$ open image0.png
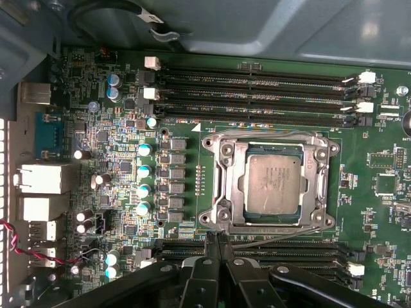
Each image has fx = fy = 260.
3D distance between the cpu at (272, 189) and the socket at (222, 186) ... 3.6 cm.
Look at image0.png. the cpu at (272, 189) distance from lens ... 18.4 cm.
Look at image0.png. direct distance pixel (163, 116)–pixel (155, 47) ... 5.1 cm.
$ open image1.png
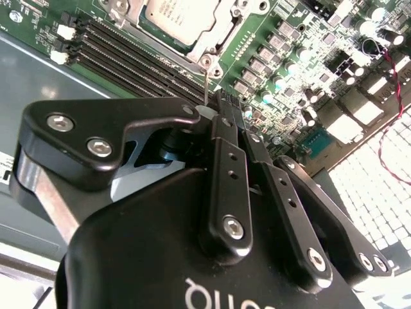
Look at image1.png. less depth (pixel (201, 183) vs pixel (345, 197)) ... Pixel (201, 183).
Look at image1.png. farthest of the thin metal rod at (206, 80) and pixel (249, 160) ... The thin metal rod at (206, 80).
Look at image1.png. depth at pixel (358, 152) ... 19.6 cm.
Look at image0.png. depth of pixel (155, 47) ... 18.2 cm.
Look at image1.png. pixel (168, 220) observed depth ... 7.1 cm.
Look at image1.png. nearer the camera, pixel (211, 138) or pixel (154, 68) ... Pixel (211, 138).
